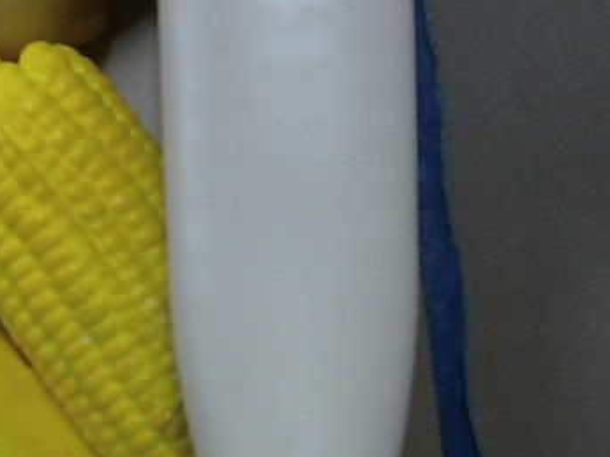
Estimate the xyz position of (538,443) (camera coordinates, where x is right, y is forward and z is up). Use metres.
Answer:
(0.058, 0.208, -0.053)

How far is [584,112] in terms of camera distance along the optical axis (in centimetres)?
19.9

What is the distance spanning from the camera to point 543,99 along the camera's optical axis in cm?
20.0

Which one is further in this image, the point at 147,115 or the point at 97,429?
the point at 147,115

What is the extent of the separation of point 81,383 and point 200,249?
0.06 metres

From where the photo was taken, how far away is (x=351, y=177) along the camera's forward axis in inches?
4.65

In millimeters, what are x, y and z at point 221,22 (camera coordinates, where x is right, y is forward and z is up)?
(-12, 118, 30)

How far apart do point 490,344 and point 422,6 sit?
0.275ft

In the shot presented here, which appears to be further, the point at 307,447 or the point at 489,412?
the point at 489,412

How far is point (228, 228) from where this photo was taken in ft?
0.39

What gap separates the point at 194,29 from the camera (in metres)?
0.12

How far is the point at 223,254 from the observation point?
119 mm

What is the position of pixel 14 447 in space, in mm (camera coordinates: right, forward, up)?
(-61, 166, -46)

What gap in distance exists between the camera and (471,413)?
209 millimetres

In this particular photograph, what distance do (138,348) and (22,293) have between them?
0.085ft

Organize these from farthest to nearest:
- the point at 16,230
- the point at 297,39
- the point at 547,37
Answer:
the point at 547,37, the point at 16,230, the point at 297,39

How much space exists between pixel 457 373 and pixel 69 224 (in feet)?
0.34

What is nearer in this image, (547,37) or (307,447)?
(307,447)

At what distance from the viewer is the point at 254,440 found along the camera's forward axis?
4.64 inches

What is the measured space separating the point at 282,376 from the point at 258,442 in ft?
0.03

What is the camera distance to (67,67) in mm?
164

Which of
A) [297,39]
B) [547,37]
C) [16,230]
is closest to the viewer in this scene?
[297,39]

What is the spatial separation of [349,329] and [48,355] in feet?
0.25
